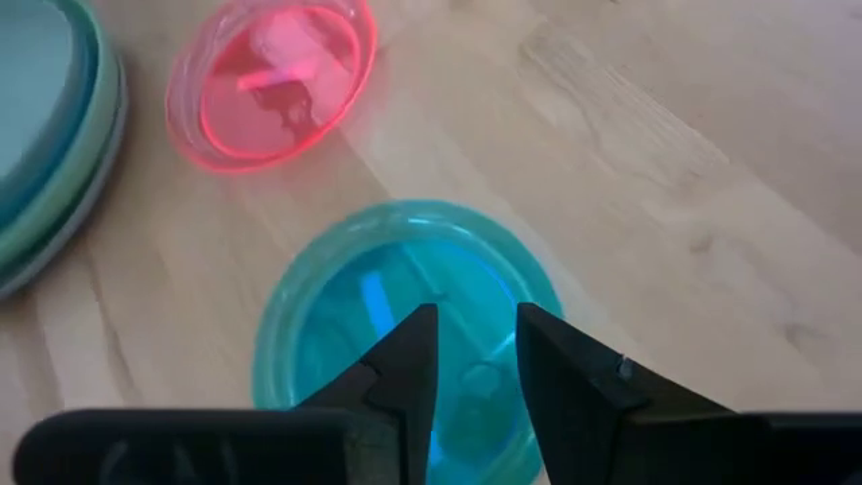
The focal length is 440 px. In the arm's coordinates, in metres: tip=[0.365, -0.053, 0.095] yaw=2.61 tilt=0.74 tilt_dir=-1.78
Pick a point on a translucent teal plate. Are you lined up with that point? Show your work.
Translucent teal plate: at (414, 251)
Where the gripper would land if lowered vertically: (517, 358)
Gap right in the picture ≈ -0.051 m
Gap up in the picture ≈ 0.057 m
Picture right, in the arm's axes = (cos(yaw), sin(yaw)) = (cos(2.61), sin(2.61)) = (-0.862, 0.507)
Picture up, in the arm's axes = (-sin(yaw), cos(yaw)) = (-0.507, -0.862)
Move = gap right · picture right + gap up · picture up = -0.051 · (-0.862, 0.507) + 0.057 · (-0.507, -0.862) = (0.015, -0.075) m
New position = tip + move = (0.365, -0.053) + (0.015, -0.075) = (0.380, -0.128) m
Length of the move = √(0.015² + (-0.075)²) = 0.076 m
Lined up (within 0.02 m)? 0.076 ≥ 0.02, so no
